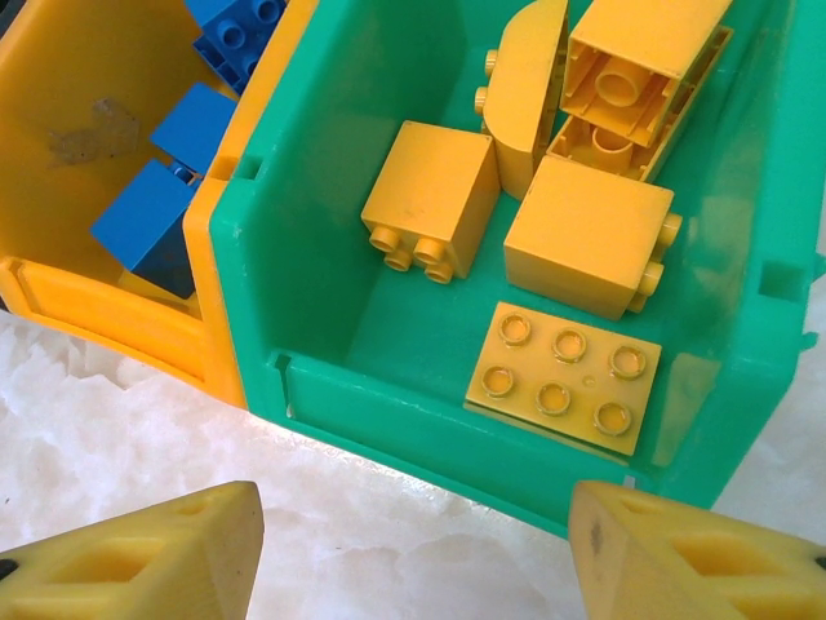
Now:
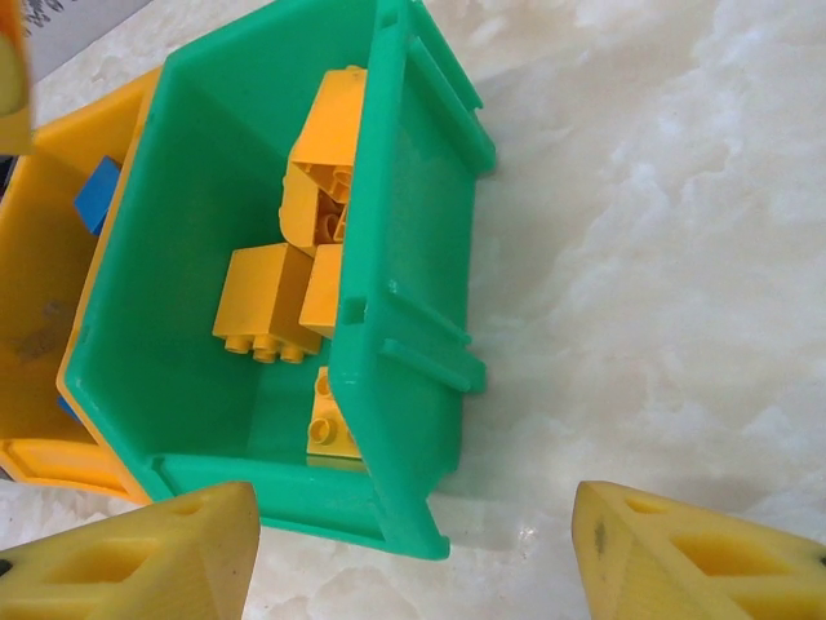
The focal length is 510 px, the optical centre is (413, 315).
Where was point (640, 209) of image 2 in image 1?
out of view
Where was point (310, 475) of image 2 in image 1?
[523, 441]
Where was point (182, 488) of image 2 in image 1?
[301, 399]
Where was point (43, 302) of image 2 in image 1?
[95, 95]
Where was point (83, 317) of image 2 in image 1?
[245, 142]
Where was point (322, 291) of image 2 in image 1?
[543, 213]
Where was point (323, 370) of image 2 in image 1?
[510, 307]
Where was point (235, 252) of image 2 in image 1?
[407, 123]
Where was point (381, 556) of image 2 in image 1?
[509, 531]
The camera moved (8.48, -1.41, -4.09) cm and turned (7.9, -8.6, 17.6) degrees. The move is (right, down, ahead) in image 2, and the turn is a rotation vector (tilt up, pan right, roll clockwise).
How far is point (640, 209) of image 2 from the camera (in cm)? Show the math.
In image 1: out of view, so can't triangulate
Depth by eye ~ 17.1 cm
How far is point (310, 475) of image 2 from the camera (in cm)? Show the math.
In image 1: (523, 441)
Lens distortion: small
With the camera's turn undone = (523, 441) rotated by (-7.9, 8.6, -17.6) degrees = (660, 470)
Shift in x = 660 - 310 = 350 px
Pixels from centre = 660 - 413 = 247 px
Depth = (focal length * move right - pixels from centre * move ahead) / shift = (510 * 8.48 - 247 * (-4.09)) / 350 = (4324.8 - (-1010.23)) / 350 = 5335.03 / 350 = 15.2 cm
